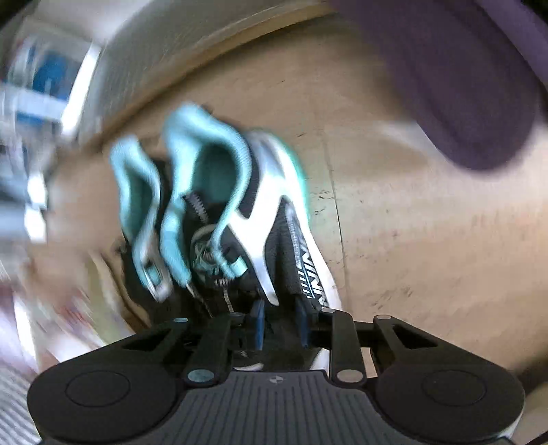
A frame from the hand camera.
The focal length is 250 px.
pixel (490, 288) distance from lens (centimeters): 15
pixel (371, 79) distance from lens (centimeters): 21
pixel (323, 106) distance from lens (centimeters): 23
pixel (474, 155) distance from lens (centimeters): 13
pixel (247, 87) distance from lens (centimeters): 26
